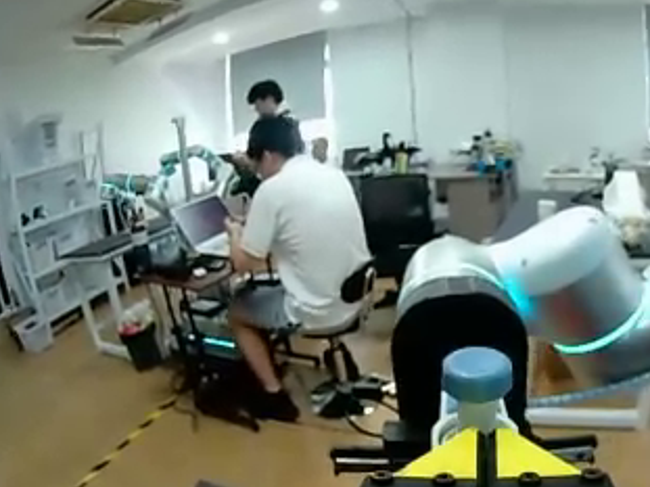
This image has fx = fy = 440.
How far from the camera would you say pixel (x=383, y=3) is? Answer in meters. 4.115m.
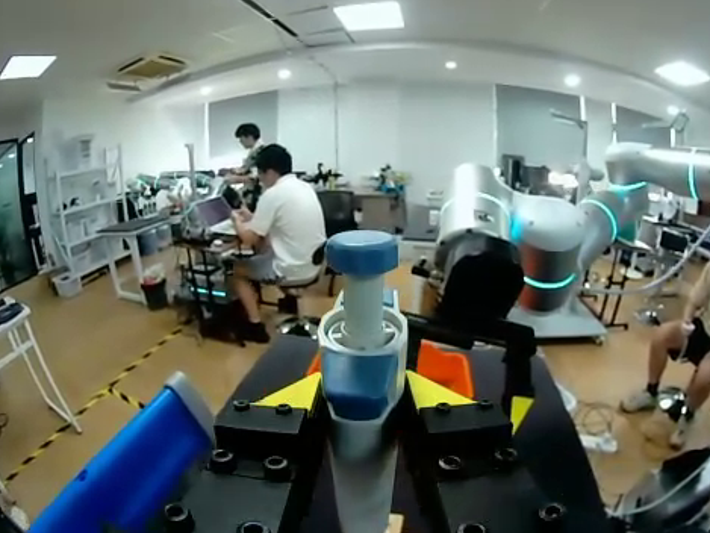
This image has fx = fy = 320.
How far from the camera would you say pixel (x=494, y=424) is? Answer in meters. 0.075m.
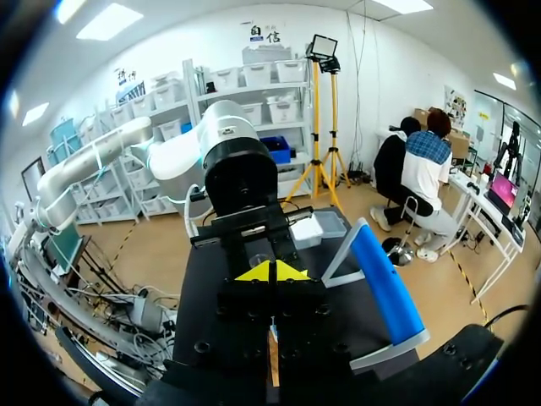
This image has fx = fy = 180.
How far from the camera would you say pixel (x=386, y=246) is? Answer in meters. 1.414m.
